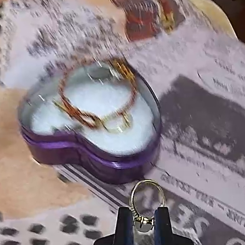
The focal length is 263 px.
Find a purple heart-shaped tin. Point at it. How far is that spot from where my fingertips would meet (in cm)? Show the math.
Where the fingertips would meet: at (144, 218), depth: about 13.1 cm
Purple heart-shaped tin: at (98, 157), depth: about 16.2 cm
Ahead = object depth - fingertip depth = 16.2 - 13.1 = 3.1 cm
Right of the fingertips: about -2.9 cm
Down from the fingertips: about -3.0 cm
Distance = sqrt(ahead^2 + right^2 + down^2) = sqrt(3.1^2 + (-2.9)^2 + (-3.0)^2) = 5.2 cm
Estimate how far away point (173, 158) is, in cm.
19.4
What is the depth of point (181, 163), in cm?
19.0
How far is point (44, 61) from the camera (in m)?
0.221
